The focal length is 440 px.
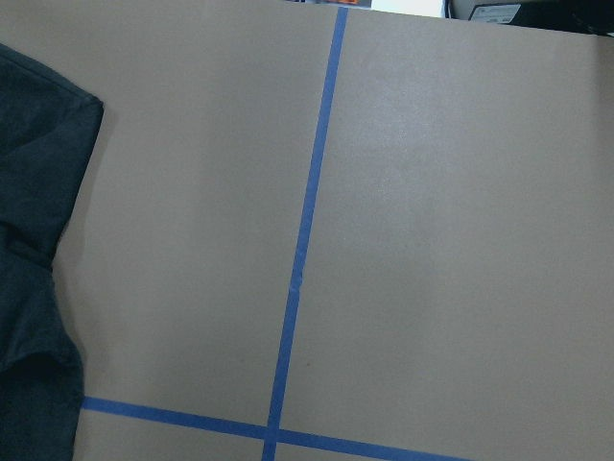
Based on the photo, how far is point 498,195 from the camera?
15.60 inches

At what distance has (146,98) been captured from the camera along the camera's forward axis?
438mm

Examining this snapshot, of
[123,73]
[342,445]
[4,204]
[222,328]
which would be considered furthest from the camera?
[123,73]

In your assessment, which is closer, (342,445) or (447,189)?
(342,445)

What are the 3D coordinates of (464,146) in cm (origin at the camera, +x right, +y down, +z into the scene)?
(14.4, -7.6, 40.9)

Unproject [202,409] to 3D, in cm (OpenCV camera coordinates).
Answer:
(-8.6, 14.8, 36.4)

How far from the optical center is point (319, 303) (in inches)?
14.99

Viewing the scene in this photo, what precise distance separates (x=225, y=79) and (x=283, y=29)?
0.079 meters

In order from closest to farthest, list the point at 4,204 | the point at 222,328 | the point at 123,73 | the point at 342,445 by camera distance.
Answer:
the point at 342,445 → the point at 222,328 → the point at 4,204 → the point at 123,73

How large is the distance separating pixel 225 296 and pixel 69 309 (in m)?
0.140

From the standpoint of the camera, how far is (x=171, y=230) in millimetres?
404

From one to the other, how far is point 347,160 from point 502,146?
0.466 ft

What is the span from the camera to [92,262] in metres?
0.401

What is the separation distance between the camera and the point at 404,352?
0.367m

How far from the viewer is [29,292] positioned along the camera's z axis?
0.379 meters

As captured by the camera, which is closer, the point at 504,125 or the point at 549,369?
the point at 549,369

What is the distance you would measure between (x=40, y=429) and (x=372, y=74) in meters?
0.429

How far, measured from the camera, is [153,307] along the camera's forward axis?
38.7cm

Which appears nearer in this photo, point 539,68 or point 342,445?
point 342,445

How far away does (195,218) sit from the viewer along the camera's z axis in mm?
405

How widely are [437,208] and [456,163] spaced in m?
0.047

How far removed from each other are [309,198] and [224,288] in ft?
0.363

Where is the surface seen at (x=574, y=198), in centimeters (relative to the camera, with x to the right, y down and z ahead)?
(23.5, -2.7, 39.2)
